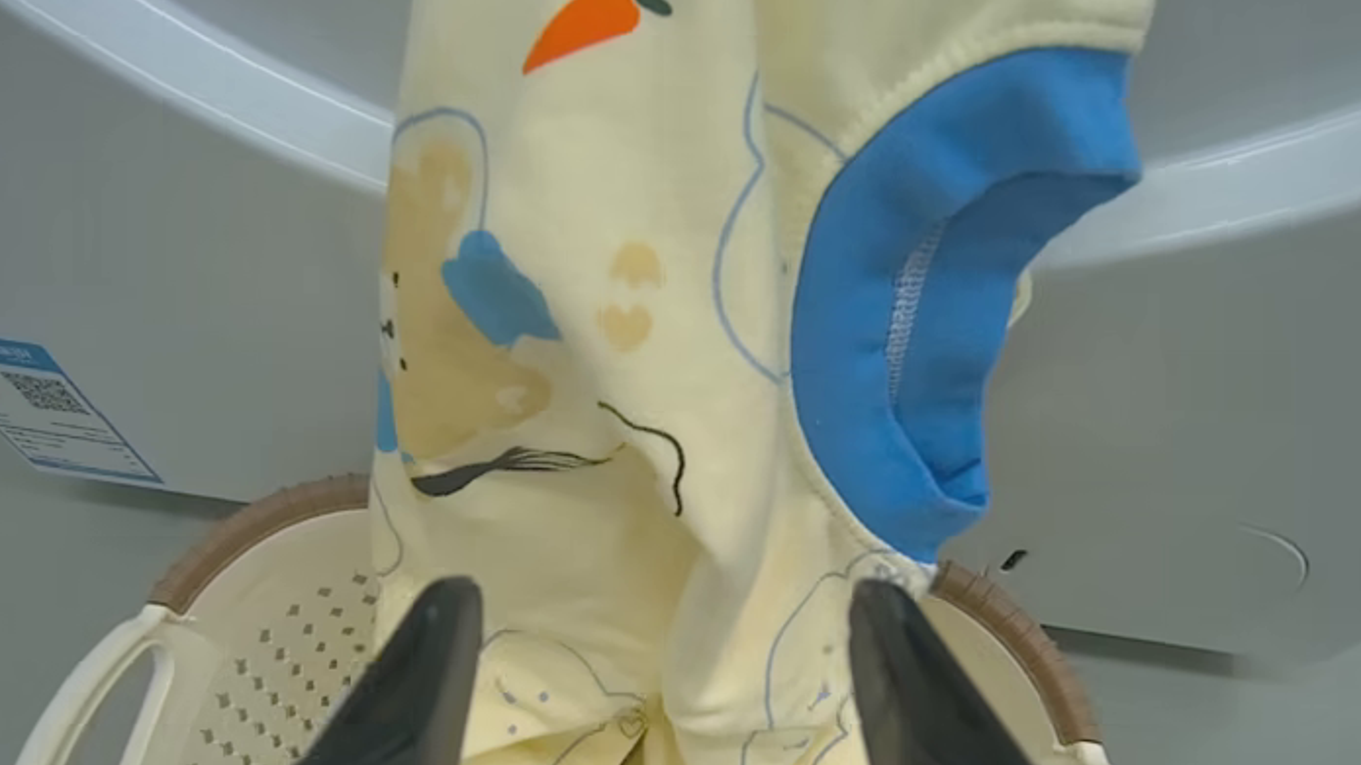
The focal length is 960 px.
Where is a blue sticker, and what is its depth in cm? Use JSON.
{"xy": [28, 404], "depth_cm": 38.6}
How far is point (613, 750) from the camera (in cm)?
34.9
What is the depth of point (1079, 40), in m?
0.179
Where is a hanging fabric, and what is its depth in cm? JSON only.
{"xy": [623, 374], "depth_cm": 20.4}
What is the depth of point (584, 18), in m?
0.183
